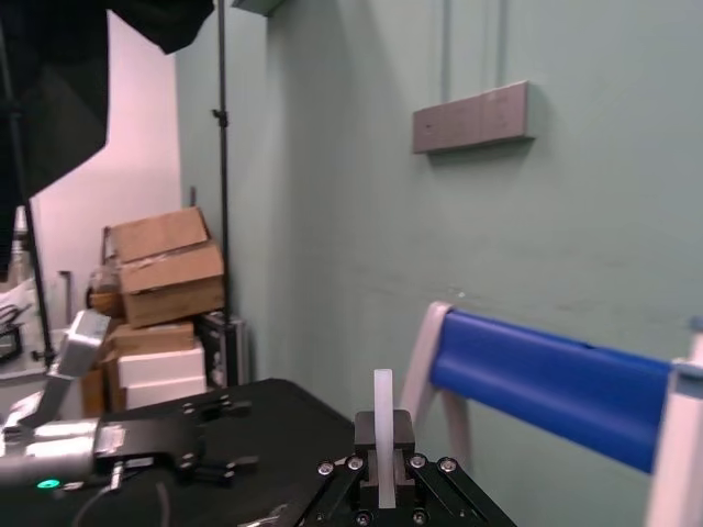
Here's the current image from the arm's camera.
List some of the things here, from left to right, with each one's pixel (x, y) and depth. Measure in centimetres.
- black softbox light: [57, 49]; 111.5 cm
- cardboard box: [126, 339]; 168.1 cm
- white box: [137, 395]; 165.9 cm
- white box: [168, 366]; 170.2 cm
- cardboard box: [171, 269]; 176.8 cm
- grey wall socket box: [501, 114]; 72.7 cm
- blue folding chair: [609, 402]; 28.4 cm

